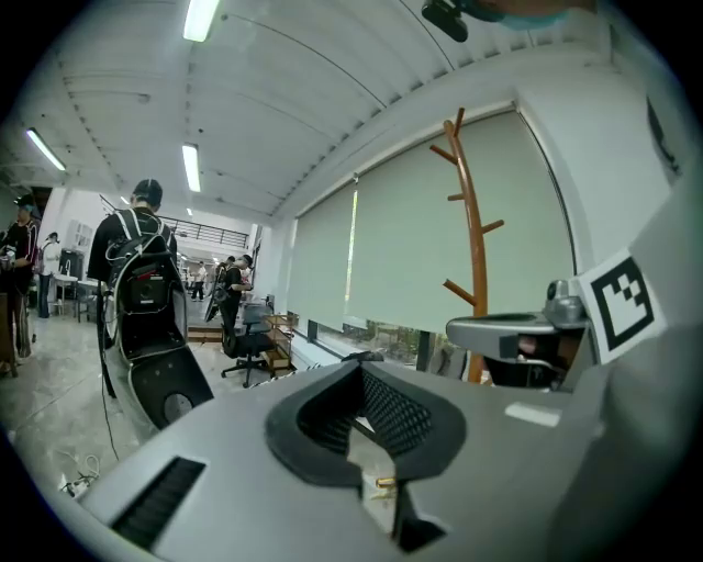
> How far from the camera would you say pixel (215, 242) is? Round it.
Roughly 5.2m.
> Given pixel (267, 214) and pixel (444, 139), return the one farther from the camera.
Pixel (267, 214).
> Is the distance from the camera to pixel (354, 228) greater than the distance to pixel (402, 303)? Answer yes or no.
Yes.
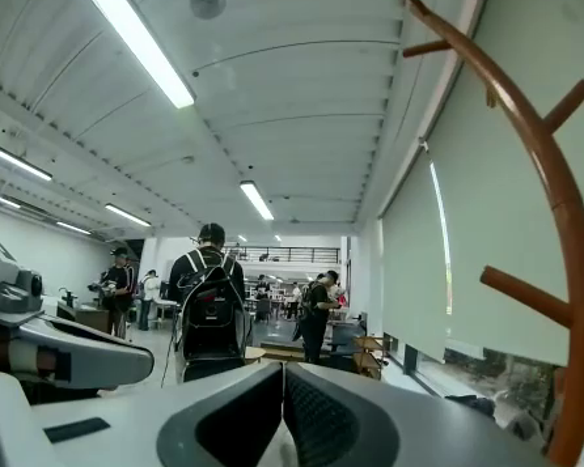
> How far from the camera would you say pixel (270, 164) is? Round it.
Roughly 2.7m.
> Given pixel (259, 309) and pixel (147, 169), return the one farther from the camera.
Pixel (259, 309).
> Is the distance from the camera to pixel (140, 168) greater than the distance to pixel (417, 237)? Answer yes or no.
Yes.
